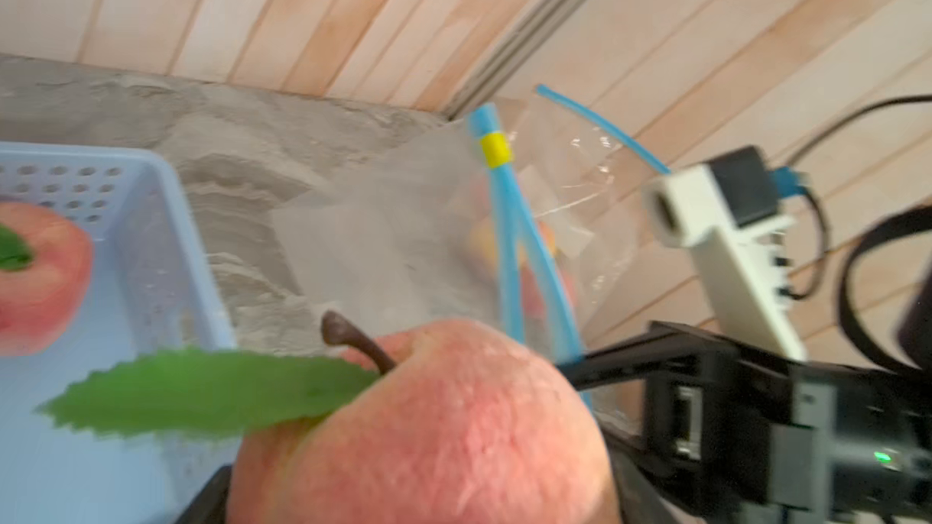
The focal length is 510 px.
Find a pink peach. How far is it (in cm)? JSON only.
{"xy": [421, 481], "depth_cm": 6.9}
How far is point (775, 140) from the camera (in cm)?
61.6
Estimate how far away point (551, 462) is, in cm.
7.4
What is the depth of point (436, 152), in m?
0.747
